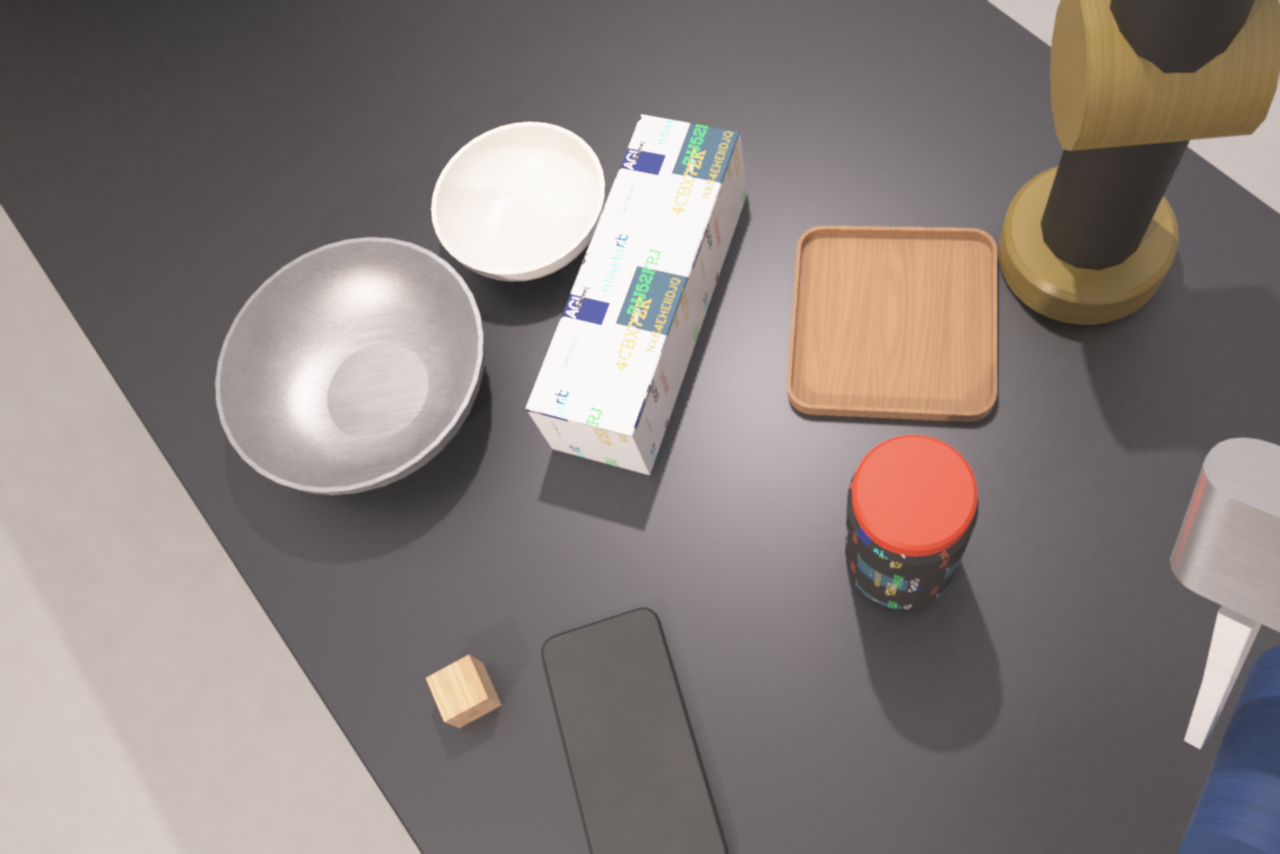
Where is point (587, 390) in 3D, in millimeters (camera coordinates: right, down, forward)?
(-32, -22, 666)

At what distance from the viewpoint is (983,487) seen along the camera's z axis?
2.222ft

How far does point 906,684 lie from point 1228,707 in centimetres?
17.2

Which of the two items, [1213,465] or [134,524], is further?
[134,524]

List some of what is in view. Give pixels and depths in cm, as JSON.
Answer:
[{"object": "tray", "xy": [894, 323], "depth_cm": 72.4}, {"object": "bowl", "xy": [351, 366], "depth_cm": 77.7}]

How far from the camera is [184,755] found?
1493 millimetres

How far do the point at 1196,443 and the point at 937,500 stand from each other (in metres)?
0.22

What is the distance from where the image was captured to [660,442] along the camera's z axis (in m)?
0.72

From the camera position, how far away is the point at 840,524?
0.68 m

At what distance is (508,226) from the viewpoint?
79.9cm

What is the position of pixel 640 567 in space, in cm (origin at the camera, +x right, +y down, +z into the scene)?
(0.0, 8.8, 69.3)

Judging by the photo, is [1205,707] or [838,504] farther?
[838,504]

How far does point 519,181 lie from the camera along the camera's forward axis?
0.81 meters

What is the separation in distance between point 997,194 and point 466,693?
0.48 m

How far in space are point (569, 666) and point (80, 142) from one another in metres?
0.60

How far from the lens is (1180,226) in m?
0.72

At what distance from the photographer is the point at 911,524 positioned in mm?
547

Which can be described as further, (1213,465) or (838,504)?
(838,504)
